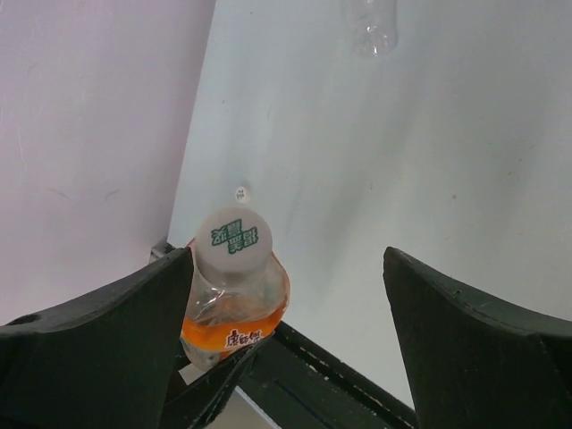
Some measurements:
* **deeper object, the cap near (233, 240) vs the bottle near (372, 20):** The bottle
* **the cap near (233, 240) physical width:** 3.2 centimeters
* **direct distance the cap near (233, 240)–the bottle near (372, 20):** 44.8 centimeters
